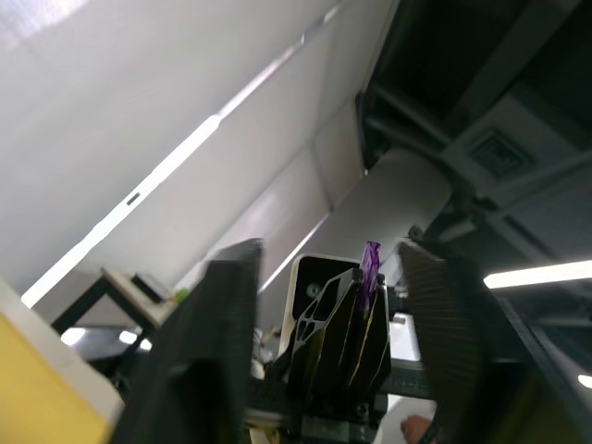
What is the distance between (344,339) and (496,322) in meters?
0.05

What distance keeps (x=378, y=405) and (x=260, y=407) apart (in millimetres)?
42

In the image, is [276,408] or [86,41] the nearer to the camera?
[276,408]

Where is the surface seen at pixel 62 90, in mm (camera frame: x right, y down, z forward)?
(-577, -328, 886)

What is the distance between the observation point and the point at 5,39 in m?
0.78

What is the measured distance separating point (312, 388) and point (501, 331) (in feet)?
0.24

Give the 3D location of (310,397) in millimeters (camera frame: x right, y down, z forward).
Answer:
(5, 61, 127)

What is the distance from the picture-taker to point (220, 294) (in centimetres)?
7.0

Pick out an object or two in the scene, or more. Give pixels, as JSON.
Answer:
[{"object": "fuse", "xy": [372, 263]}]

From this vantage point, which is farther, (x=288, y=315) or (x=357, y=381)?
(x=288, y=315)

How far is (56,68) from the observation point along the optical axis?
0.86m

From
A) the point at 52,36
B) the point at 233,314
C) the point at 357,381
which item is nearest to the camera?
the point at 233,314

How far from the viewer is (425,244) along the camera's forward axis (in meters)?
0.09

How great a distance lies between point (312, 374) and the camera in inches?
4.73

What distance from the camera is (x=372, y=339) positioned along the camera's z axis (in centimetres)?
9.9

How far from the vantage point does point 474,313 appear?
0.07 meters

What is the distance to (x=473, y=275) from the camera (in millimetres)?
75
